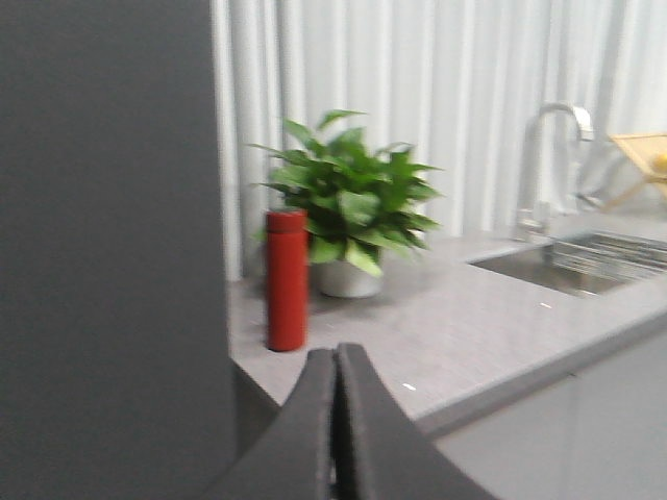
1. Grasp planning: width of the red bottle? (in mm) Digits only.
67
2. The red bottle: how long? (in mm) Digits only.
227
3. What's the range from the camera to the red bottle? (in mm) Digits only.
782
